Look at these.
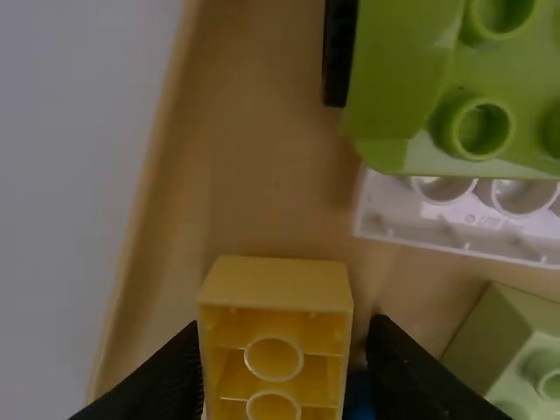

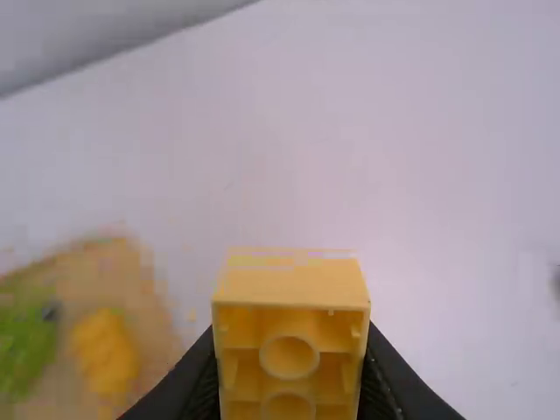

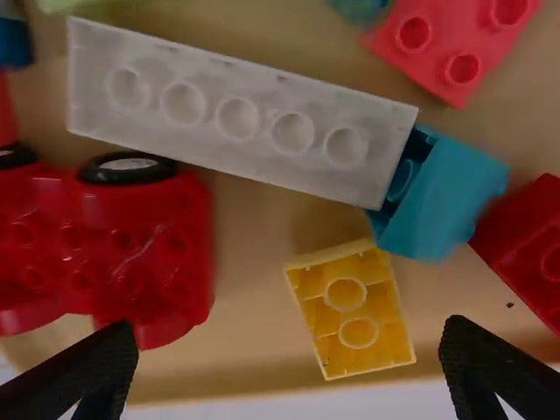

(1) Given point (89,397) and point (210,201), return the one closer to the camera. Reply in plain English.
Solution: Point (89,397), by the look of it.
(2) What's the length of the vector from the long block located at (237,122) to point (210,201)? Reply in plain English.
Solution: Close to 2.7cm.
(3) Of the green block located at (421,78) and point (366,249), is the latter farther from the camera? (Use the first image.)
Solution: Yes.
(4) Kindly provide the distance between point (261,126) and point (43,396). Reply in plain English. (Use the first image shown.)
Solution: That's roughly 12.6cm.
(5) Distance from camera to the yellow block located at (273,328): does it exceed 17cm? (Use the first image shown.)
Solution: No.
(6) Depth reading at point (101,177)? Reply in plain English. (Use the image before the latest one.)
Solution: 31.4cm, roughly.
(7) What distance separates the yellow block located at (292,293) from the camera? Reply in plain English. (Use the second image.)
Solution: Roughly 7.0cm from the viewpoint.
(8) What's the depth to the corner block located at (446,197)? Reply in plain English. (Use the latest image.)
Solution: 8.7cm.
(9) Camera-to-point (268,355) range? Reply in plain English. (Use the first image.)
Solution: It's about 7.7cm away.
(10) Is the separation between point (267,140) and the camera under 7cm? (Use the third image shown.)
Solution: No.
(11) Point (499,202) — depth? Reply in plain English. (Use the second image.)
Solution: Approximately 31.3cm.
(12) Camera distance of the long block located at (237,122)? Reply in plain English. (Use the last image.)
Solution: Maybe 10.1cm.
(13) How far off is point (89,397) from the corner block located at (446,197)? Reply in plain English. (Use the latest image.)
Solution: I get 10.0cm.
